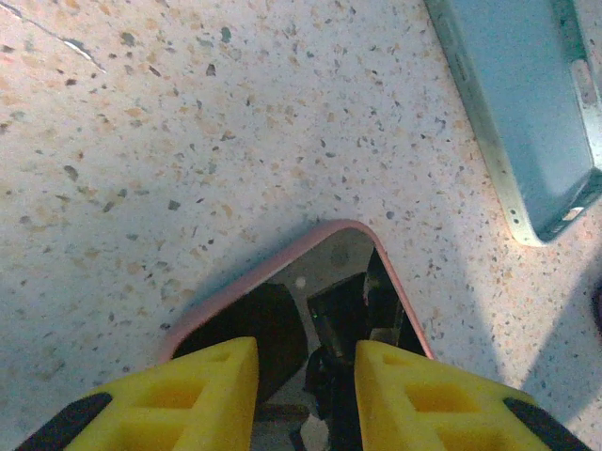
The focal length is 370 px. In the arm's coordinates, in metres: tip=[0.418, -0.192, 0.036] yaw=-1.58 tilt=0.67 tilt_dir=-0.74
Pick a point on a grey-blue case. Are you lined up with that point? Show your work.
Grey-blue case: pixel (527, 102)
Where the gripper would land if it went straight down: (284, 344)
Gap right in the image ≈ 0.119 m
Gap up in the image ≈ 0.090 m
Image right, in the arm's axes = (cos(yaw), sin(yaw)) = (cos(-1.58), sin(-1.58)) = (-0.009, -1.000)
Image up, in the arm's axes = (-sin(yaw), cos(yaw)) = (1.000, -0.009)
Move = gap right × image right + gap up × image up = 0.119 × (-0.009, -1.000) + 0.090 × (1.000, -0.009) = (0.089, -0.120) m
New position = tip + move = (0.418, -0.192) + (0.089, -0.120) = (0.507, -0.312) m
Length of the move = √(0.089² + (-0.120)²) = 0.149 m
Lined up (within 0.02 m)? 0.149 ≥ 0.02, so no
